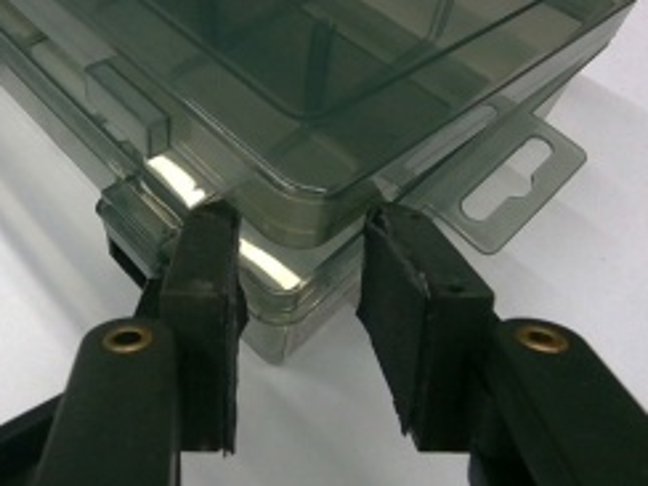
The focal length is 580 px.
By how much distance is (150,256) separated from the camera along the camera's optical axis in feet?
0.338

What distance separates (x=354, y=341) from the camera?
148 millimetres

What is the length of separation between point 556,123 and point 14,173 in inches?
6.79

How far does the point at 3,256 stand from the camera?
0.149 m

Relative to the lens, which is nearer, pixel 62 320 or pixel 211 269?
pixel 211 269

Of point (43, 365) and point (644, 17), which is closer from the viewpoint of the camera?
point (43, 365)

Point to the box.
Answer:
[290,27]

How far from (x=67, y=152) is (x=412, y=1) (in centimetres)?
12.7

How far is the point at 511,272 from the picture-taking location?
0.165 metres

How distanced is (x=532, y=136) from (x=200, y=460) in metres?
0.102

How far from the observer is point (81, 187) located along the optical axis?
0.535 feet

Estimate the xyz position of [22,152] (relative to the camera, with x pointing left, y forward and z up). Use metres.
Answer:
(0.093, 0.167, 0.028)

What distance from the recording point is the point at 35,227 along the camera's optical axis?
15.4 cm

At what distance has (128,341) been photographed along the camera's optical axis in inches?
2.69

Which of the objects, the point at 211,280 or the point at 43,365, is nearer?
the point at 211,280

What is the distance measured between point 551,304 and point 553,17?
0.081 metres

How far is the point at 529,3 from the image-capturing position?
176mm

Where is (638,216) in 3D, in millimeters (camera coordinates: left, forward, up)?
(-91, 180, 8)
